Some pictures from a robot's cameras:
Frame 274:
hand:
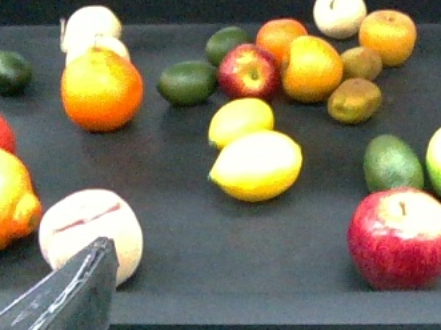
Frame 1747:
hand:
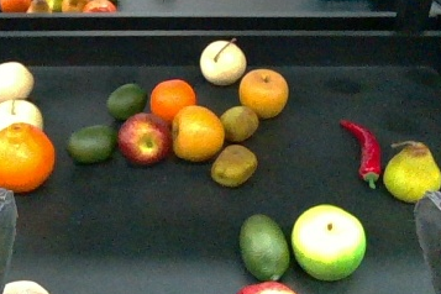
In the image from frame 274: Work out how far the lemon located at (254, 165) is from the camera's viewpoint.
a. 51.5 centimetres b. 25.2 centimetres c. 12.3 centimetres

a

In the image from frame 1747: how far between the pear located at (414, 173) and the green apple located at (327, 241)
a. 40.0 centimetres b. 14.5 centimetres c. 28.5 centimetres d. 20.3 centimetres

d

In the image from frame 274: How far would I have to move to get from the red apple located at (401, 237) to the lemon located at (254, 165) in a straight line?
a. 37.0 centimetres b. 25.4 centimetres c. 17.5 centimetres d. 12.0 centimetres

c

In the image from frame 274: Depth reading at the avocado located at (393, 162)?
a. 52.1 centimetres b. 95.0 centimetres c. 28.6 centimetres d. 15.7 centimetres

a

